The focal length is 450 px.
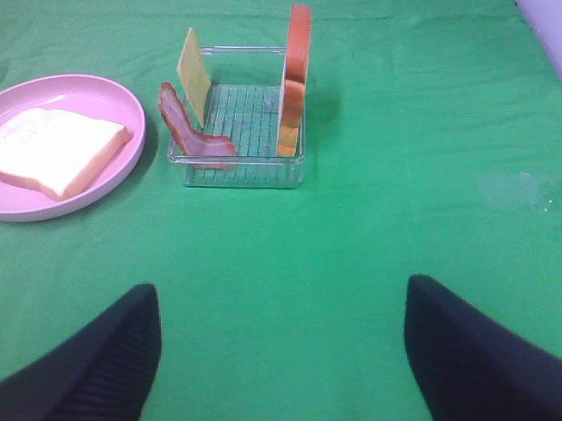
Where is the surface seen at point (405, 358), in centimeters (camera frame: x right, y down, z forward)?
(9.6, 11.4, 35.8)

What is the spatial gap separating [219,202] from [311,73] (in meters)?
0.241

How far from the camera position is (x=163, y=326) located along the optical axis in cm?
37.8

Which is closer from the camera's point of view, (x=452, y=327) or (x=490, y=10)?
(x=452, y=327)

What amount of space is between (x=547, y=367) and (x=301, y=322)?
31.0 cm

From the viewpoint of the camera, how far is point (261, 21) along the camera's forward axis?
0.675 m

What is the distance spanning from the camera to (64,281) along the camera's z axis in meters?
0.404

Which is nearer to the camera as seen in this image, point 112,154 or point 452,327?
point 452,327

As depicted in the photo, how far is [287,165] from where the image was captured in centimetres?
44.5

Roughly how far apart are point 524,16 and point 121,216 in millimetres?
644

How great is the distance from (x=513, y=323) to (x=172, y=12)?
0.620m

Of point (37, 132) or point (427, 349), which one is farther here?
point (37, 132)

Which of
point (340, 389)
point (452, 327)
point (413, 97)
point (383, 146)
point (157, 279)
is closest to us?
point (452, 327)

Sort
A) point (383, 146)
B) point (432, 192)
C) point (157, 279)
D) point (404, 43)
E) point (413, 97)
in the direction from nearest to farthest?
point (157, 279)
point (432, 192)
point (383, 146)
point (413, 97)
point (404, 43)

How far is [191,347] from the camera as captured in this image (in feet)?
1.204

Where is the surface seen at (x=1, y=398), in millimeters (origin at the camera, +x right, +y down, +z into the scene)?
(-42, 28, 69)

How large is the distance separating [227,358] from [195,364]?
25 millimetres

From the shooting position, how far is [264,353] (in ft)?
1.191

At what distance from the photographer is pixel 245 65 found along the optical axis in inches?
23.80

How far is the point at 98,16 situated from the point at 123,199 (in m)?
0.380

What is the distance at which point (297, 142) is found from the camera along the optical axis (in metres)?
0.497

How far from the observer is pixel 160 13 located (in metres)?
0.692

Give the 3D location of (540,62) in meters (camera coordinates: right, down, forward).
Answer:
(0.344, -0.197, 0.604)
